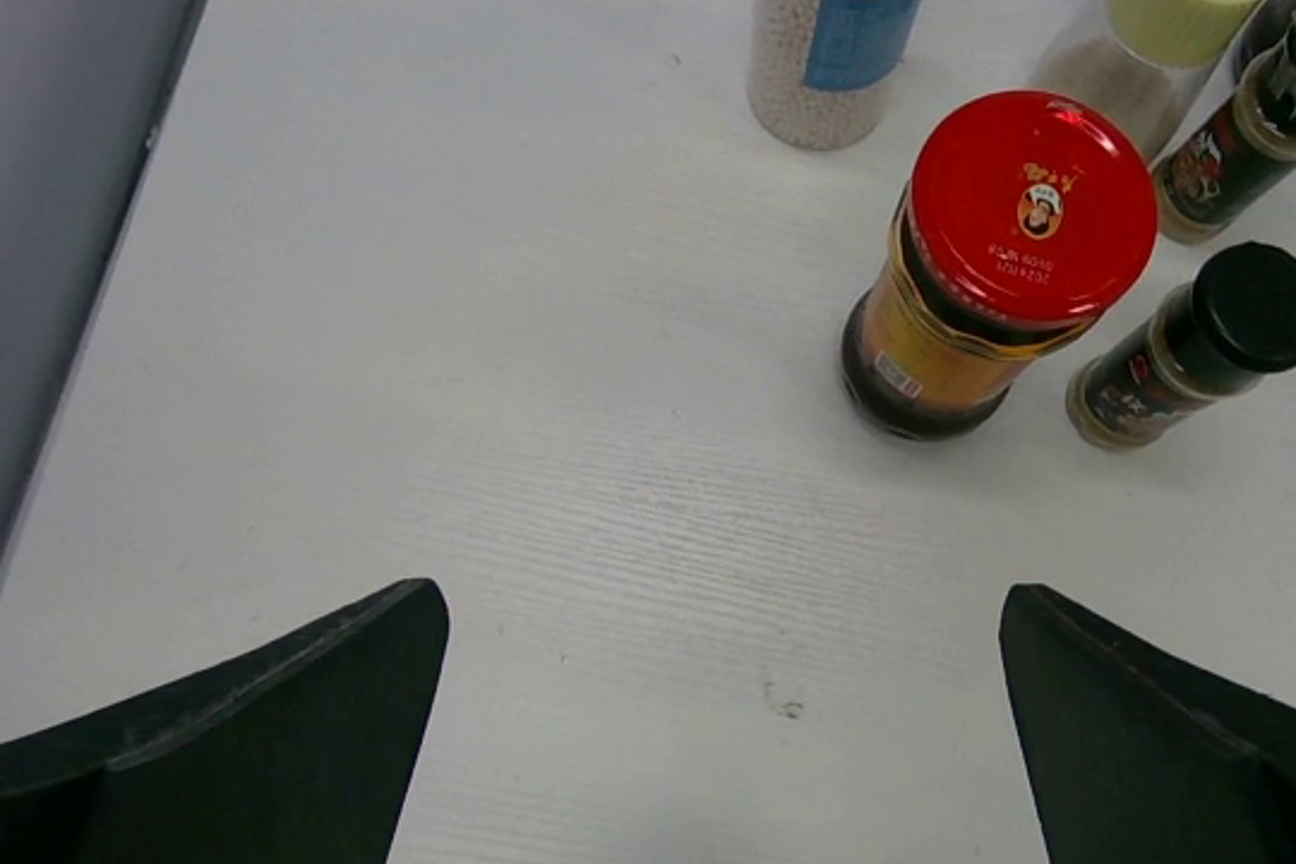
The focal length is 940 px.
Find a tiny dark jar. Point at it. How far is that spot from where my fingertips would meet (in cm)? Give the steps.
Where the fingertips would meet: at (722, 600), depth: about 14.9 cm
Tiny dark jar: at (1251, 320), depth: about 26.9 cm
Forward = object depth - fingertip depth = 26.9 - 14.9 = 12.0 cm
Right of the fingertips: about 14.8 cm
Down from the fingertips: about -6.7 cm
Total distance = sqrt(forward^2 + right^2 + down^2) = sqrt(12.0^2 + 14.8^2 + (-6.7)^2) = 20.2 cm
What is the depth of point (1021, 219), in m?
0.235
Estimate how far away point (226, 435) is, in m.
0.344
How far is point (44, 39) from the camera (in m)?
0.360
